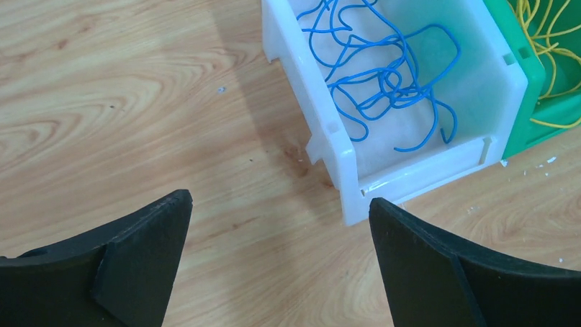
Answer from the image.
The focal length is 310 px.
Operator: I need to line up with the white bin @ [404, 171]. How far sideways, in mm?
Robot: About 78 millimeters to the right, I think.
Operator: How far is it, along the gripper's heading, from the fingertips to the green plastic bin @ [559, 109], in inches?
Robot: Something like 3.3 inches.
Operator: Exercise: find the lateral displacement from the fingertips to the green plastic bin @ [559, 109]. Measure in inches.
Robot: Best guess: 7.4 inches to the right.
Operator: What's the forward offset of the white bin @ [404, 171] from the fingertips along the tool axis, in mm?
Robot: Approximately 43 millimeters.
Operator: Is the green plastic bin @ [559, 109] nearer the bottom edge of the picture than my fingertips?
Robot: No.
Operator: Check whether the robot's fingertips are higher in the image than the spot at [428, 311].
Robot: Yes.
